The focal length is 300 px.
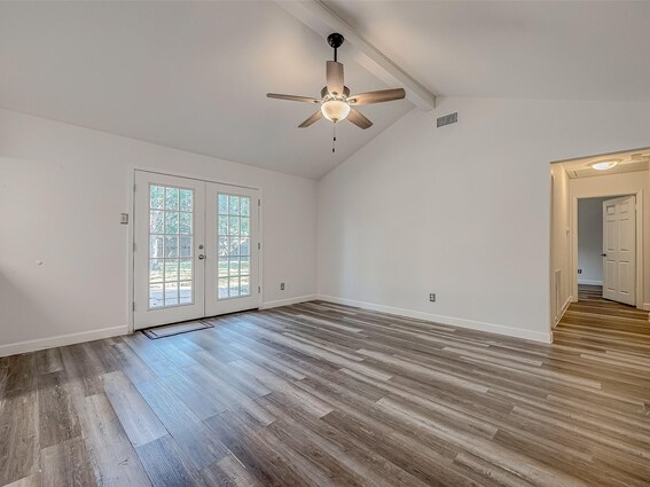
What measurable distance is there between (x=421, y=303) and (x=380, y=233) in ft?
4.40

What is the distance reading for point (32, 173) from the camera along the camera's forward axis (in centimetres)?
322

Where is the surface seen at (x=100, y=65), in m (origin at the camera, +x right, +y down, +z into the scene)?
(-2.14, -1.69, 2.78)

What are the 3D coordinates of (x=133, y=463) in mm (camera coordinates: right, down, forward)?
(-1034, 1186, 1581)

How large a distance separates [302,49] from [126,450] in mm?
3619

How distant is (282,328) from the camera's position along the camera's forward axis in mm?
4148

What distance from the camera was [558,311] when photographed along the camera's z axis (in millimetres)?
4588

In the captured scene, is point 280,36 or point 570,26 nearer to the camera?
point 570,26

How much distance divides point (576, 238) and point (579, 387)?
5.07 m

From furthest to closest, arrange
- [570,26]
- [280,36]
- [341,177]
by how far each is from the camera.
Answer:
1. [341,177]
2. [280,36]
3. [570,26]

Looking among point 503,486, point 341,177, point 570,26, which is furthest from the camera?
point 341,177

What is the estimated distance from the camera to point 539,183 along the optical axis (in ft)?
11.8

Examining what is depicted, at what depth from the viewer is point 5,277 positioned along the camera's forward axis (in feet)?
10.1

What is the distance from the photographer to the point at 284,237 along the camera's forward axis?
5.77 metres

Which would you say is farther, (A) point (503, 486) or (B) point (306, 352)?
(B) point (306, 352)

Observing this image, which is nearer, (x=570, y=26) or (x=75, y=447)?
(x=75, y=447)

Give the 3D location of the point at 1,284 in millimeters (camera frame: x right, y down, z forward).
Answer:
(-3384, 431, 3047)

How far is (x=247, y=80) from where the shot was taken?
3.36m

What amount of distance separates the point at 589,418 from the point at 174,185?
16.4 ft

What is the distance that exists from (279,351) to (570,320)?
4538 mm

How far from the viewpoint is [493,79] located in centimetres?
336

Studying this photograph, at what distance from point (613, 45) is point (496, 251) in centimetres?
231

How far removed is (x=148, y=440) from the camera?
1766mm
